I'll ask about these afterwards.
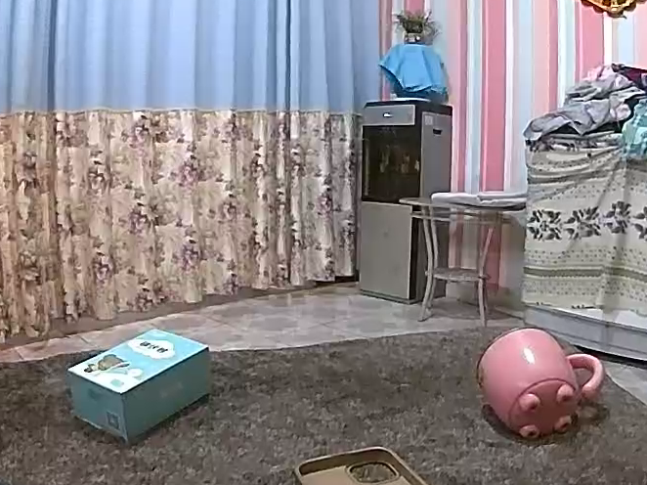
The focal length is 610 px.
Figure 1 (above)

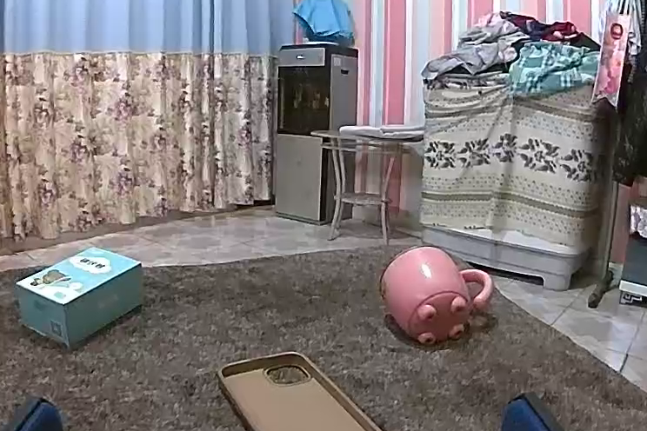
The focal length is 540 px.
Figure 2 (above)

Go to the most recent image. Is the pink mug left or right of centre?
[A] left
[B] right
[B] right
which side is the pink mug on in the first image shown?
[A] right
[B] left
[A] right
